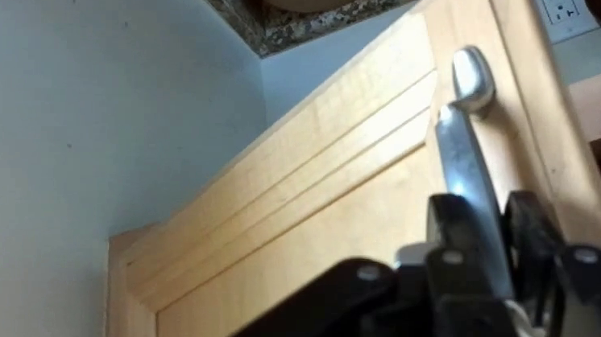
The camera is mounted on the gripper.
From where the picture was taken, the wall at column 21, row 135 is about 44.1 cm away.
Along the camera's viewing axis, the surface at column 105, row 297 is 45.8 cm out.
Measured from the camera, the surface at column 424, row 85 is 22.4 cm away.
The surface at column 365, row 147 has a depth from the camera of 24.8 cm.
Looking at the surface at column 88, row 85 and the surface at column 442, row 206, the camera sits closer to the surface at column 442, row 206.
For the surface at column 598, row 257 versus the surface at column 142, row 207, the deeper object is the surface at column 142, row 207.
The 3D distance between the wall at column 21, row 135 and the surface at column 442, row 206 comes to 36.9 cm.
